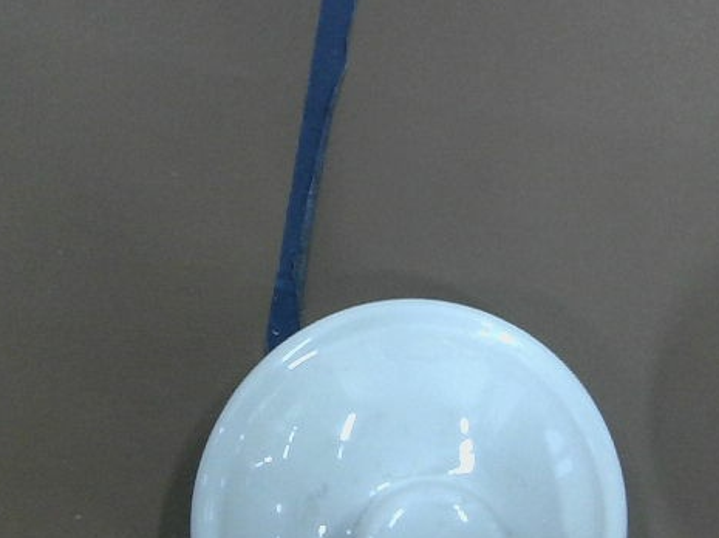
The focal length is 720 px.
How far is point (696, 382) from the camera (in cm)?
20.4
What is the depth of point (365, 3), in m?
0.207
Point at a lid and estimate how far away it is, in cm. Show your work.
Location: (410, 463)
Edges: (203, 459), (616, 459)
Span in pixels = 616 - 203 = 413 px
Physical span ≈ 10.8 cm
Depth = focal length · physical span / span in pixels = 720 · 10.8 / 413 = 18.8 cm
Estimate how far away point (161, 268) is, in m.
0.198
